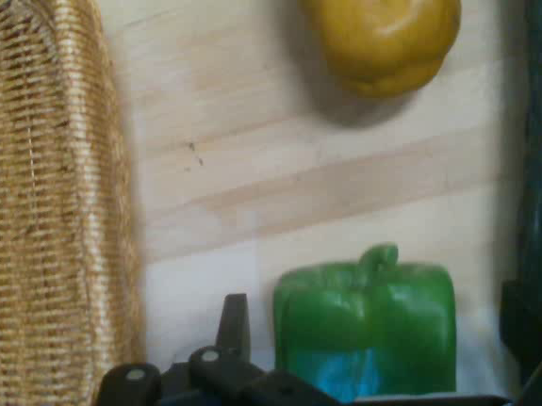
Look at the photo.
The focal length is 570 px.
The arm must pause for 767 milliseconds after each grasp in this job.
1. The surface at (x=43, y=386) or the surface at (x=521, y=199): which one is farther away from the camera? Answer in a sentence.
Measured from the camera, the farther of the surface at (x=43, y=386) and the surface at (x=521, y=199) is the surface at (x=43, y=386).
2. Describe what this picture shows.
A dark gripper is close to a green pepper on a light wooden surface, with a yellow pepper-like object at the top and a woven basket on the left.
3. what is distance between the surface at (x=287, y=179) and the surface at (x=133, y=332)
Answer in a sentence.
The direct distance between the surface at (x=287, y=179) and the surface at (x=133, y=332) works out to 9.3 cm.
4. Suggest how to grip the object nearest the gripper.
Gently, by its opposite sides.
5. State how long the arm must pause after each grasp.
The arm must pause for 767 milliseconds.
